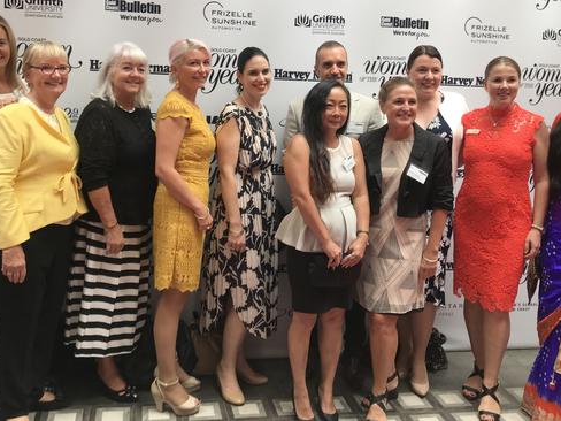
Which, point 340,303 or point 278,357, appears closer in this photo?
point 340,303

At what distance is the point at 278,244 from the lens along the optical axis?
3.01 metres

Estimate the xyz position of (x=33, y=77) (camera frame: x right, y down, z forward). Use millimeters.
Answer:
(-986, -531, 2152)

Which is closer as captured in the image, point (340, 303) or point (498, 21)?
point (340, 303)

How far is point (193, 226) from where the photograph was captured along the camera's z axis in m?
2.47

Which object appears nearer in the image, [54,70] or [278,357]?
[54,70]

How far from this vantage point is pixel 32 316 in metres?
2.24

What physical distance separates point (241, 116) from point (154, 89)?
74 cm

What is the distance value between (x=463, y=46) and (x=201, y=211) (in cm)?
209

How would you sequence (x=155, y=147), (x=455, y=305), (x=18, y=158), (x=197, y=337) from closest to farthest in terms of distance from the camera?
(x=18, y=158) < (x=155, y=147) < (x=197, y=337) < (x=455, y=305)

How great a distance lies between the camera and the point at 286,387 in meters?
3.01

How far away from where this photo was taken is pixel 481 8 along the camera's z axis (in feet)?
11.4

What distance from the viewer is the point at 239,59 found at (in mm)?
2644

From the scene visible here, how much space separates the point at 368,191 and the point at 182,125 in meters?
0.88

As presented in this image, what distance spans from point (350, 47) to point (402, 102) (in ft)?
3.38

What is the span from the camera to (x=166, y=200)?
2428 mm

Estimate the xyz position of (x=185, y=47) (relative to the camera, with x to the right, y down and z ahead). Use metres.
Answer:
(-0.42, -0.72, 2.41)

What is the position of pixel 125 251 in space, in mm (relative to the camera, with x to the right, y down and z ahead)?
(-722, 190, 2530)

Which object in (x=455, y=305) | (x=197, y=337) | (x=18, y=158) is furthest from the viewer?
(x=455, y=305)

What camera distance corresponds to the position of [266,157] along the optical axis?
104 inches

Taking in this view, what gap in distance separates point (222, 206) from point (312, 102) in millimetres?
684

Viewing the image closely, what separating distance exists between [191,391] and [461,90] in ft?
7.96

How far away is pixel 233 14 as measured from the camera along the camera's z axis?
311 cm
